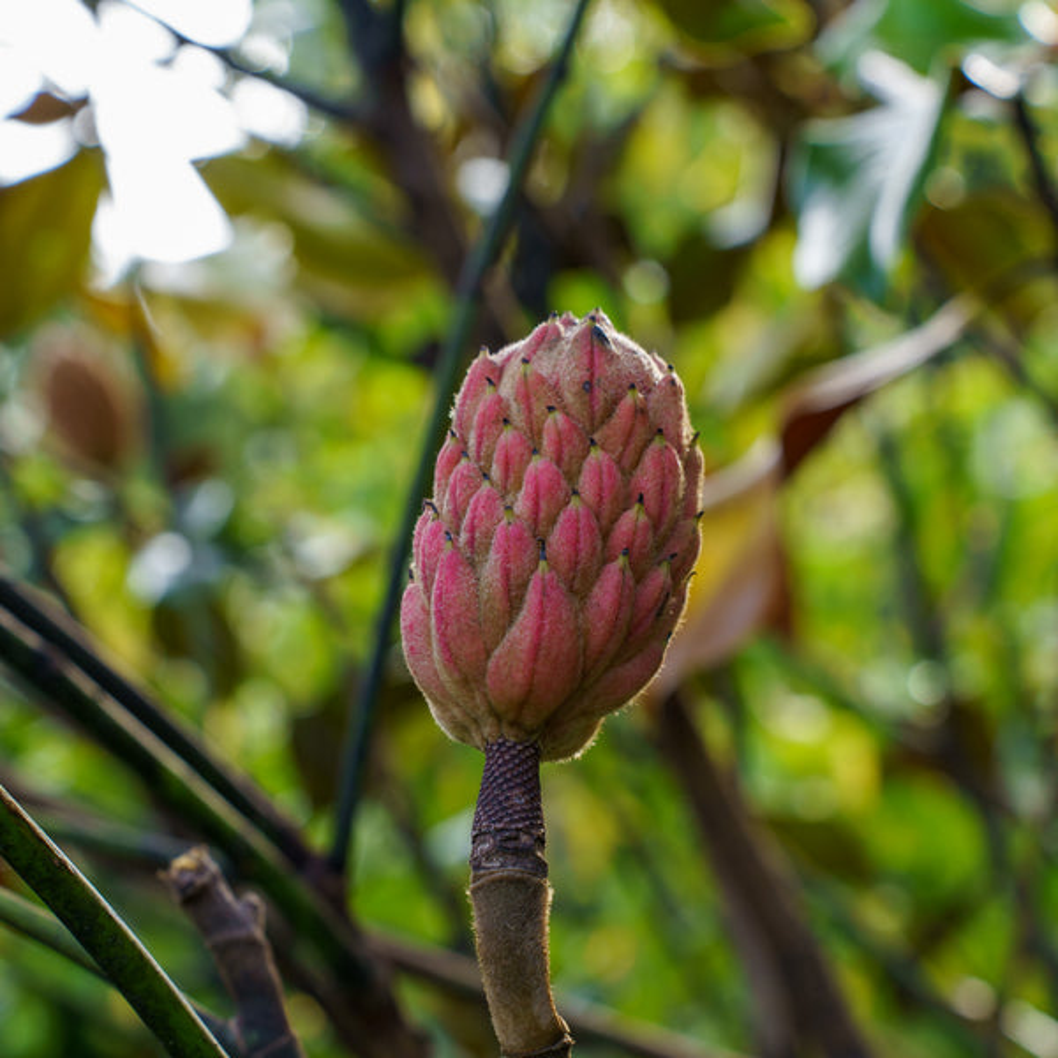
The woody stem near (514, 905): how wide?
approximately 1.3 centimeters
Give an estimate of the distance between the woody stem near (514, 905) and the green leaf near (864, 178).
approximately 29.2 centimeters
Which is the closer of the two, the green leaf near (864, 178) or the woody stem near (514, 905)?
the woody stem
